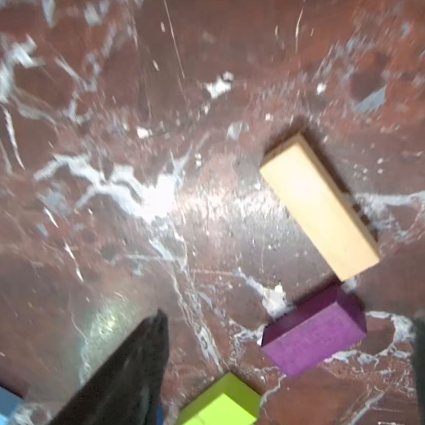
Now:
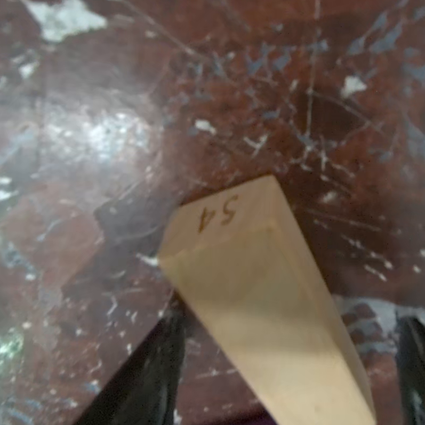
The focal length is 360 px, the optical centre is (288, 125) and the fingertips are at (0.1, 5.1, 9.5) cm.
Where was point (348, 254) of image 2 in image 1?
[344, 167]
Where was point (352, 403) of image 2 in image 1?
[363, 247]
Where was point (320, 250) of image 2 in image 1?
[330, 166]
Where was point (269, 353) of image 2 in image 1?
[312, 213]
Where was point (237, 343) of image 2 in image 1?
[296, 210]
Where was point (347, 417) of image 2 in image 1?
[363, 256]
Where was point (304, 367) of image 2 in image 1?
[332, 223]
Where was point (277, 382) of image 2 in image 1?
[321, 233]
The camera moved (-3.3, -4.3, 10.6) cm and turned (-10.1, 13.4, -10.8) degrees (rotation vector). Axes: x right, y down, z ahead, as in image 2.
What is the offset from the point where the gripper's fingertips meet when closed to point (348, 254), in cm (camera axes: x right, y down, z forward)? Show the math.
Match in image 1: (344, 167)
Lens distortion: small
Corrected for the turn = (344, 167) rotated by (10.1, -13.4, 10.8) degrees = (257, 105)
Shift in y = 105 - 254 = -149 px
Pixels from centre = 105 - 125 = -20 px
Depth = (focal length * move down - pixels from centre * move ahead) / shift = (360 * (-4.3) - (-20) * 10.6) / (-149) = (-1548 - (-212)) / (-149) = -1336 / (-149) = 9.0 cm
Right of the camera ≈ 1.5 cm
Down from the camera ≈ 3.0 cm
Offset = (right, down, depth) - fingertips = (1.5, 3.0, 9.0) - (0.1, 5.1, 9.5) = (1.4, -2.1, -0.5) cm
Would closing now pinch that exact spot? no
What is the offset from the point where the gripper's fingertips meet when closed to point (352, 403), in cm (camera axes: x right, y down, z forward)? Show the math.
Match in image 1: (363, 247)
Lens distortion: small
Corrected for the turn = (363, 247) rotated by (10.1, -13.4, 10.8) degrees = (260, 182)
Shift in y = 182 - 403 = -221 px
Pixels from centre = 182 - 125 = 57 px
Depth = (focal length * move down - pixels from centre * move ahead) / shift = (360 * (-4.3) - 57 * 10.6) / (-221) = (-1548 - 604.2) / (-221) = -2152.2 / (-221) = 9.7 cm
Right of the camera ≈ 1.7 cm
Down from the camera ≈ 7.0 cm
Offset = (right, down, depth) - fingertips = (1.7, 7.0, 9.7) - (0.1, 5.1, 9.5) = (1.6, 1.9, 0.2) cm
Would closing now pinch that exact spot? no
